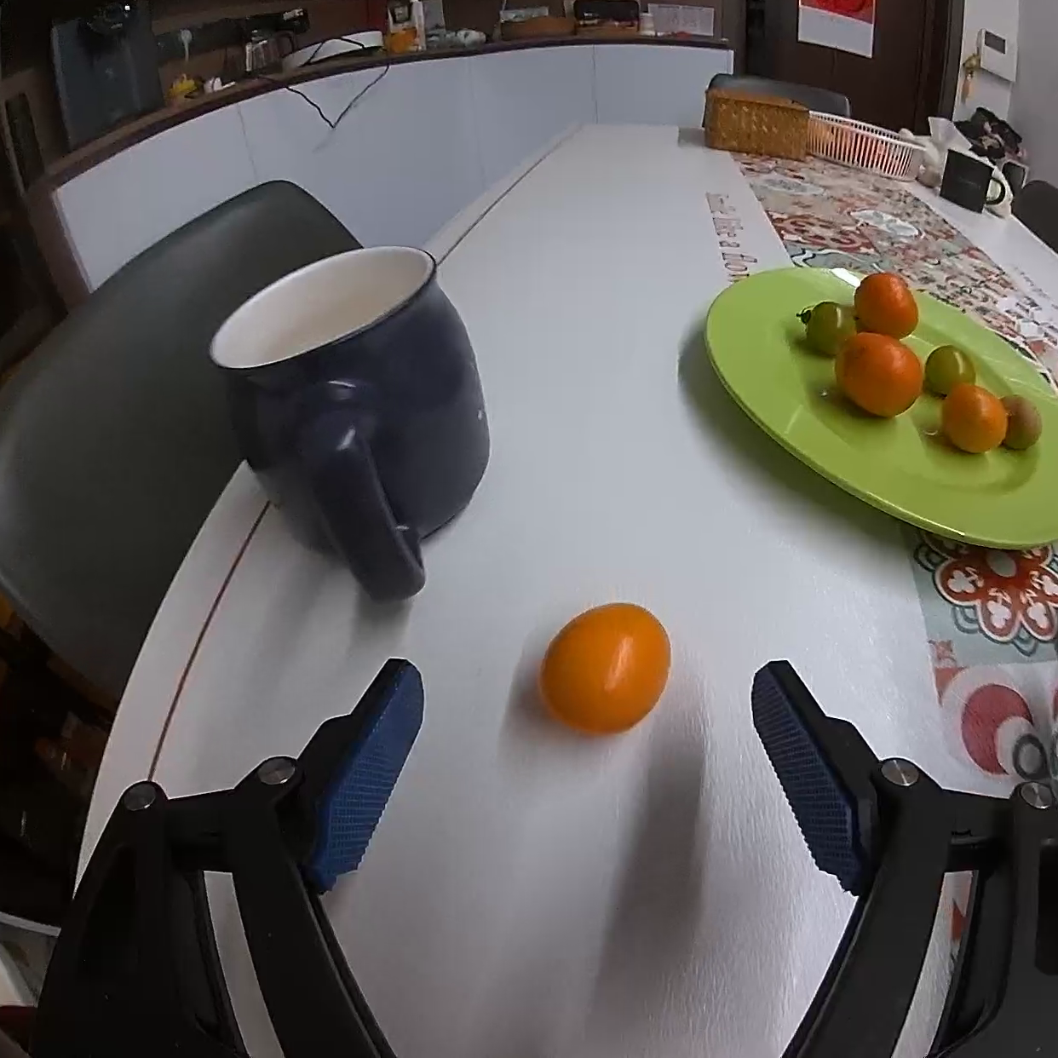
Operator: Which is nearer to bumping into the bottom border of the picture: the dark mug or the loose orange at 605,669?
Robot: the loose orange
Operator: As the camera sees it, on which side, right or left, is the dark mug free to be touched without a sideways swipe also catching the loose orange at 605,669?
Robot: left
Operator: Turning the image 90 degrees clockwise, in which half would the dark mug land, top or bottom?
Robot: top
